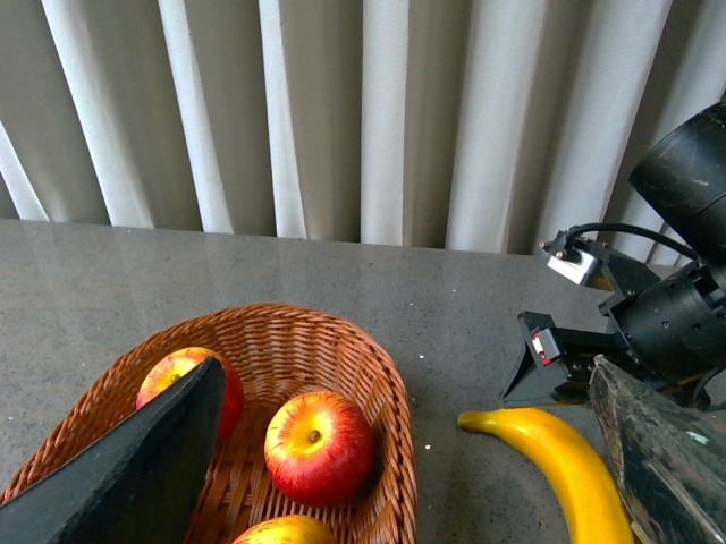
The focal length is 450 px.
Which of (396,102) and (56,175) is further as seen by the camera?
(56,175)

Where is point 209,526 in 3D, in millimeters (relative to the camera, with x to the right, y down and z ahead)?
(-100, 163, 294)

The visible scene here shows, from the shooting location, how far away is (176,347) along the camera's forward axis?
0.384 meters

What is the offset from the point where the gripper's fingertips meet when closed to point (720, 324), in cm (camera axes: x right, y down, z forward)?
(16.2, 0.1, 11.2)

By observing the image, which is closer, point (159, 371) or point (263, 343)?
point (159, 371)

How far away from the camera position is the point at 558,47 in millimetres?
526

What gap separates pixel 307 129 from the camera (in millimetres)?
587

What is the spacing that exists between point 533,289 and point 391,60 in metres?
0.331

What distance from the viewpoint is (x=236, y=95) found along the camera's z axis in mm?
601

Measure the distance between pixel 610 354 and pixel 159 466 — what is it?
0.842ft

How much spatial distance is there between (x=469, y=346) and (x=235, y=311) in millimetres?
242

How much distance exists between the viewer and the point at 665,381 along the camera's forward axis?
244 mm

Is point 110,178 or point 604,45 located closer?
point 604,45

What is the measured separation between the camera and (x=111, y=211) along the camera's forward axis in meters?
0.710

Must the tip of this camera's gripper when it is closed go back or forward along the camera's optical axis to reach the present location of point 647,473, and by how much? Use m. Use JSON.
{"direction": "back", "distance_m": 0.021}

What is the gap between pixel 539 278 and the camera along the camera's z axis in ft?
1.972

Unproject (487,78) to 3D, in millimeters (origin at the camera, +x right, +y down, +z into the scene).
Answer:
(148, -237, 534)

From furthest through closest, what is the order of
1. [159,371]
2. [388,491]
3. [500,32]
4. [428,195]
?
[428,195]
[500,32]
[159,371]
[388,491]

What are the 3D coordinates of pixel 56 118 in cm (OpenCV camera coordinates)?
(-44.5, -23.2, 65.0)

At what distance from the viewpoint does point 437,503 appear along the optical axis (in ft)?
1.078

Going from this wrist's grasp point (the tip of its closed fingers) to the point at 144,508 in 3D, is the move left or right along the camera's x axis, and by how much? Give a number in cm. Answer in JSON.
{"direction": "left", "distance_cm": 4.3}

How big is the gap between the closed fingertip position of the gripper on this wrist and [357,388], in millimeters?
273

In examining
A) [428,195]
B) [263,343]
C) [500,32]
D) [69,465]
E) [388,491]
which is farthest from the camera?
[428,195]

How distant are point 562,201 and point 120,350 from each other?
22.66 inches

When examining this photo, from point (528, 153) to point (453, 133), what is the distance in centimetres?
10.3

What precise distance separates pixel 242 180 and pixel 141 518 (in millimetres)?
641

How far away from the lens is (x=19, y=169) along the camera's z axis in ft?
2.201
